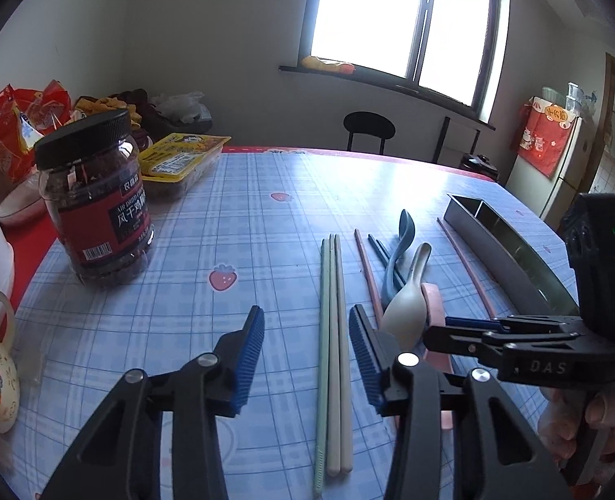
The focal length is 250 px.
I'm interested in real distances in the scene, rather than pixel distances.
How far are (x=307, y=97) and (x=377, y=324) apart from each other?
45.64 inches

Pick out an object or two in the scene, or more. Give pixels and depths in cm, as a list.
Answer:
- yellow tray (184, 160): 29.6 cm
- red label (99, 204): 13.5 cm
- black chair (368, 131): 105.1 cm

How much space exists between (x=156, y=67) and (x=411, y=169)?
3.710 ft

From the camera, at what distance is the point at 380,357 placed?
79 millimetres

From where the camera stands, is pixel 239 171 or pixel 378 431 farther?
pixel 239 171

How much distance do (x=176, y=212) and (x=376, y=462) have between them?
0.31 metres

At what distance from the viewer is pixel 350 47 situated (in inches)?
39.94

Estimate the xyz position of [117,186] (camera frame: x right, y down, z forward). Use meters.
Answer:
(-0.141, -0.047, 0.144)

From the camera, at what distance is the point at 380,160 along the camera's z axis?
0.53 meters

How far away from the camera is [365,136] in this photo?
3.874 ft

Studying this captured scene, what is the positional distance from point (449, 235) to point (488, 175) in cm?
123.5

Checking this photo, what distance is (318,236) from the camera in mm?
273

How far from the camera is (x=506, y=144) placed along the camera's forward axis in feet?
4.73

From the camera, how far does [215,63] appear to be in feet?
2.74

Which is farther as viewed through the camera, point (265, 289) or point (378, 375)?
point (265, 289)

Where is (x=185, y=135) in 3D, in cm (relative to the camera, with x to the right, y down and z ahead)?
(-22.0, -20.6, 38.3)

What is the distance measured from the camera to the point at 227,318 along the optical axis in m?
0.18

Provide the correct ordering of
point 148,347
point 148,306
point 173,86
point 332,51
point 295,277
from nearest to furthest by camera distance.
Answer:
point 148,347 → point 148,306 → point 295,277 → point 173,86 → point 332,51
